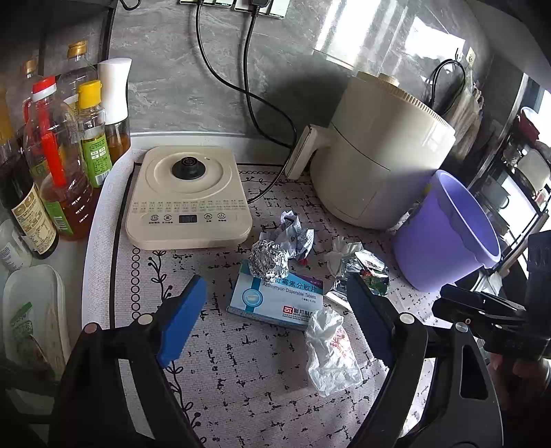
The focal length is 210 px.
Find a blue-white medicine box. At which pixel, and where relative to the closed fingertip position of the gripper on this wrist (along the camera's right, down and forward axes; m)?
(277, 299), offset (0.004, 0.051, 0.091)

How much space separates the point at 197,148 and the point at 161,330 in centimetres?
36.8

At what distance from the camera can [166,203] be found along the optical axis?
263 millimetres

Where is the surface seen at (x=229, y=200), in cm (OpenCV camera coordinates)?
(-6.5, -3.0, 29.9)

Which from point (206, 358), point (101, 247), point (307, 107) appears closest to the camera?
point (206, 358)

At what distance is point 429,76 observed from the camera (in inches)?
14.84

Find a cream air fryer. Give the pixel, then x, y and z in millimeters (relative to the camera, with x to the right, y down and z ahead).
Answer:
[378, 161], at (156, -89, 282)

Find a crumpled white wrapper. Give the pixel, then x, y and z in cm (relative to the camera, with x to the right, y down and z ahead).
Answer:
(329,348), at (5.9, 13.6, 19.2)

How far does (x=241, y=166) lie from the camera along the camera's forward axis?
1.374 ft

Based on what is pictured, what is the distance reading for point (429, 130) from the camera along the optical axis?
229 millimetres

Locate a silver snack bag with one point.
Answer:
[364, 273]

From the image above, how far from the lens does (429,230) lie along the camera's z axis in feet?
0.875

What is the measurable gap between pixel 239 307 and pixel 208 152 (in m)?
0.288

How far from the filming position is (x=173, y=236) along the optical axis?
9.14 inches

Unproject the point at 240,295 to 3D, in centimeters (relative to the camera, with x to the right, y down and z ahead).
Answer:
(-3.7, 7.9, 21.3)

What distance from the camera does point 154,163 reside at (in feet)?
1.014

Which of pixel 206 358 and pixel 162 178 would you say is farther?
pixel 162 178

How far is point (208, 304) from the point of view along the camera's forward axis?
0.217 metres

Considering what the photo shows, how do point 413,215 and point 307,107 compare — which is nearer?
point 413,215

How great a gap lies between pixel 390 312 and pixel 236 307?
0.163 metres

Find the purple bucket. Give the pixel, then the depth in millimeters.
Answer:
(448, 231), 228 millimeters

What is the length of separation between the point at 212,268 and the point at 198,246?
3.3cm

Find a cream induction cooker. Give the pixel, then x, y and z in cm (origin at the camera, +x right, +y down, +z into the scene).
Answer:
[188, 197], at (-12.2, -3.3, 28.1)
